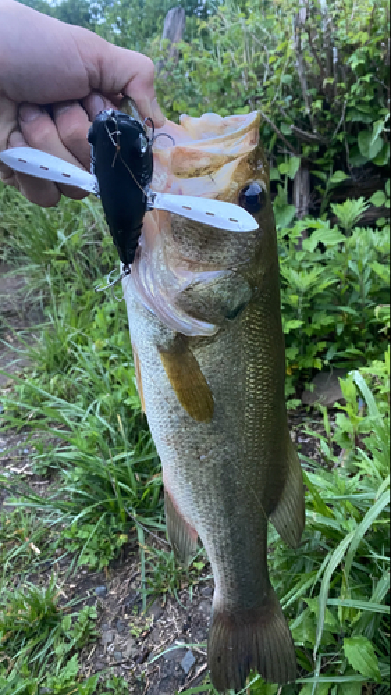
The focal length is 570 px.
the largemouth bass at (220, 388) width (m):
0.105
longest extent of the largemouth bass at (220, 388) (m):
0.417
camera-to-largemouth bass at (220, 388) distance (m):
0.418
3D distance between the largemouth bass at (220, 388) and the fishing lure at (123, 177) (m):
0.174
